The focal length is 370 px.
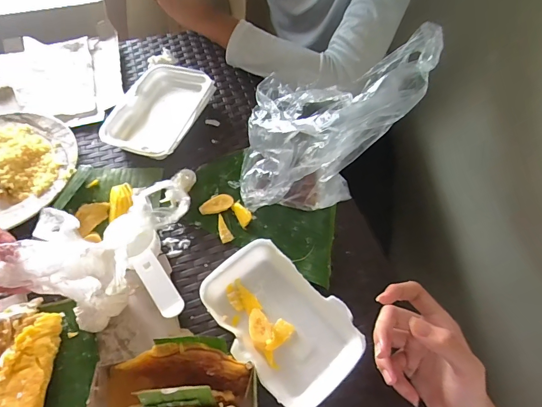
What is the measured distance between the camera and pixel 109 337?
41.4cm

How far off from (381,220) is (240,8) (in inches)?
27.78

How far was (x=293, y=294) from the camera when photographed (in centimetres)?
44.0

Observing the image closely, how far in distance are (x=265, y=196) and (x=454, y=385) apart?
0.288 meters

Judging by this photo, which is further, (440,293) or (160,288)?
(440,293)

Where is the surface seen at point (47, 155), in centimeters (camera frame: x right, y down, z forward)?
(-33.1, -7.0, 53.9)

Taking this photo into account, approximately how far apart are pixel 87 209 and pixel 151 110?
19.1 centimetres

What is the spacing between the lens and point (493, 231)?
0.767 metres

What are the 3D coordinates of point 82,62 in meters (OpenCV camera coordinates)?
(-0.346, -0.257, 0.670)

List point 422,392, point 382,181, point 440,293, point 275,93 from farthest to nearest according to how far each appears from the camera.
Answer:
point 382,181 → point 440,293 → point 275,93 → point 422,392

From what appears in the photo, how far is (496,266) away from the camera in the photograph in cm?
78.8

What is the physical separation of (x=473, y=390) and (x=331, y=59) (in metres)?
0.501

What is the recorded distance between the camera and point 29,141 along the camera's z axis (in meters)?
0.544

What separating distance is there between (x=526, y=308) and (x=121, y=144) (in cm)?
80.5

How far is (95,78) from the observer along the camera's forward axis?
0.652m

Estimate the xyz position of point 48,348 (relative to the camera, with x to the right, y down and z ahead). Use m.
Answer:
(-0.240, 0.156, 0.393)

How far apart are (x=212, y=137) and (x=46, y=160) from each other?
243 mm

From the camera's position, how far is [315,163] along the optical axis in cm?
41.4

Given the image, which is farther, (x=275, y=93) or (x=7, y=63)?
(x=7, y=63)

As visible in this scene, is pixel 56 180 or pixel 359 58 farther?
pixel 359 58

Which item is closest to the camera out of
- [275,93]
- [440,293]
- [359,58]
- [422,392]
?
[422,392]

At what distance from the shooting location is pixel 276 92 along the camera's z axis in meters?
0.481

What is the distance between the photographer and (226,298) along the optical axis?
43.3 centimetres
